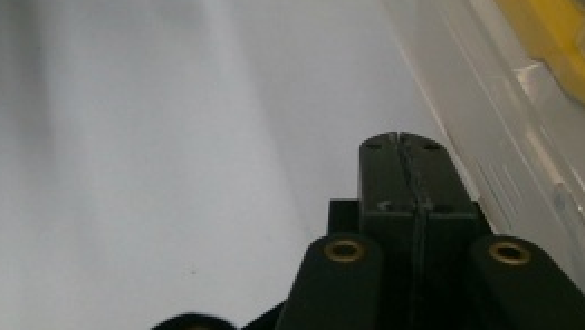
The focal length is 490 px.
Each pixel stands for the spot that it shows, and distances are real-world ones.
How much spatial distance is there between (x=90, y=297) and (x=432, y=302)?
14.8 cm

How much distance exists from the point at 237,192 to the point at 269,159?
0.018m

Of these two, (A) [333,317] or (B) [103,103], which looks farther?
(B) [103,103]

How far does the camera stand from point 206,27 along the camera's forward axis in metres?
0.226

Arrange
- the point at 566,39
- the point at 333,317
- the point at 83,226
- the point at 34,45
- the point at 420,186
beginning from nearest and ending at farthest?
the point at 333,317 < the point at 420,186 < the point at 566,39 < the point at 83,226 < the point at 34,45

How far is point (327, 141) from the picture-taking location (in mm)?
197

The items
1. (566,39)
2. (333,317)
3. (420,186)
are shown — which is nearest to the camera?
(333,317)

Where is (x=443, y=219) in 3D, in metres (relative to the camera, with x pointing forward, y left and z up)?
(0.078, -0.025, -0.009)

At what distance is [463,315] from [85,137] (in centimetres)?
18.2

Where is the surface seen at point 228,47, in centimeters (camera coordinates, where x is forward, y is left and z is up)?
(22.0, 2.8, 5.3)

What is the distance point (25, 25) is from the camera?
24.2 cm

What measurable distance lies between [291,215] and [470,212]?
0.115 meters

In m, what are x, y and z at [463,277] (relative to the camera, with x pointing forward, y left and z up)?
(0.078, -0.028, -0.018)

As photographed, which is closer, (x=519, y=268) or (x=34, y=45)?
(x=519, y=268)

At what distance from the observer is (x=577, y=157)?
6.89 inches

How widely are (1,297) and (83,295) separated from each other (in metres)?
0.031

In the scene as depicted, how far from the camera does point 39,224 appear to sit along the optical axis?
0.667ft

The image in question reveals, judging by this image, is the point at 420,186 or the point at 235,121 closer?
the point at 420,186

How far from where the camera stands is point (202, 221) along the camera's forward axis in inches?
7.60

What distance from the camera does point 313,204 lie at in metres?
0.188

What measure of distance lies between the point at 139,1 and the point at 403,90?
13.4 cm

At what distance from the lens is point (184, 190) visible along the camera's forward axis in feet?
0.652

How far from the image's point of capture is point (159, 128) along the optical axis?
0.692ft
